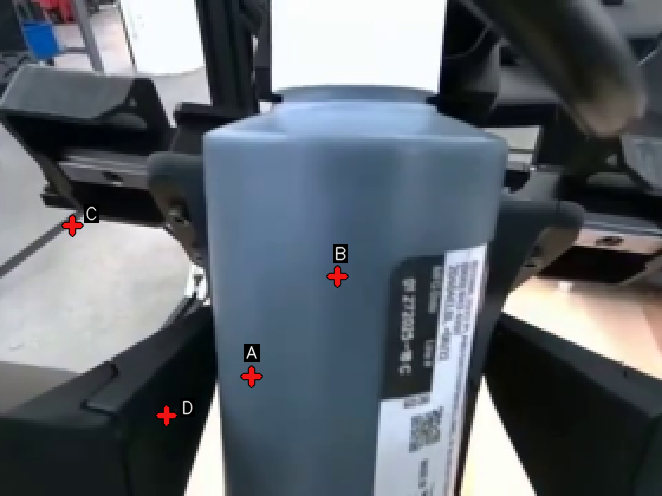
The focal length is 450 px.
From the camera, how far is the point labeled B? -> 6 centimeters
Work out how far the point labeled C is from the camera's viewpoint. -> 200 centimeters
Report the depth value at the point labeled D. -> 7 centimeters
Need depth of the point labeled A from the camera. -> 7 centimeters
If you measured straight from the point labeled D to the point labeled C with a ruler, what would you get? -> 226 centimeters
